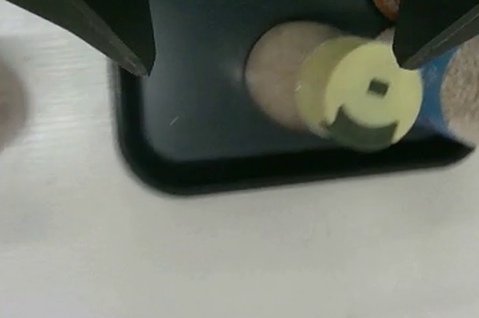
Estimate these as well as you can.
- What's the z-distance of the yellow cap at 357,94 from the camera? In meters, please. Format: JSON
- {"value_m": 0.223}
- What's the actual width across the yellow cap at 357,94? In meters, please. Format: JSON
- {"value_m": 0.056}
